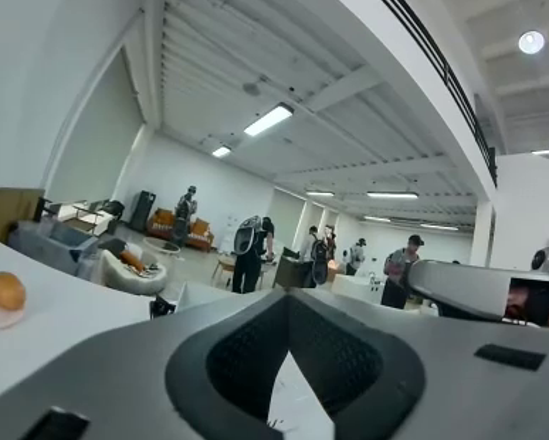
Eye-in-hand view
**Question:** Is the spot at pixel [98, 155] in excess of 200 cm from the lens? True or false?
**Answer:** True.

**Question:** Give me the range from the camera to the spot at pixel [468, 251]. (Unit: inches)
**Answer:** About 194.3 in.

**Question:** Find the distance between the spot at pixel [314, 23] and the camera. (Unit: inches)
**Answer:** About 48.9 in.

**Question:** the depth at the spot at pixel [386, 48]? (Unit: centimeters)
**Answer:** About 103.6 cm.

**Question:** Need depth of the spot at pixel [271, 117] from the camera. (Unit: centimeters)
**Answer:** About 240.4 cm.

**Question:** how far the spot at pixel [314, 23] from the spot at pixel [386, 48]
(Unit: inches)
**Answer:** About 25.8 in.

